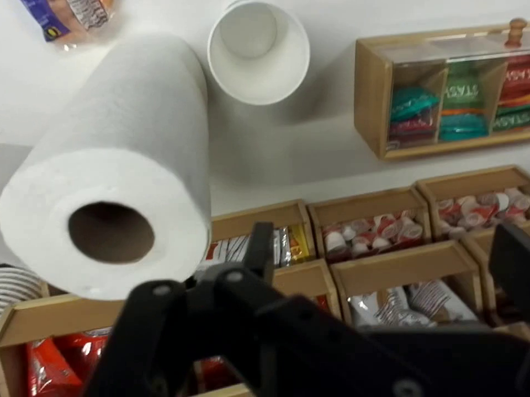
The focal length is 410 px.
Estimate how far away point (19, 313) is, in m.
0.408
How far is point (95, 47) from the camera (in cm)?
41.5
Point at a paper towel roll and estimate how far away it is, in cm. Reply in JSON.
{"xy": [123, 193], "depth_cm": 20.6}
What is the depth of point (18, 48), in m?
0.402
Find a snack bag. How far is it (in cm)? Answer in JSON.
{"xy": [52, 379], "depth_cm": 38.9}
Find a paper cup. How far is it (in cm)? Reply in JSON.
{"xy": [259, 40], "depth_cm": 43.6}
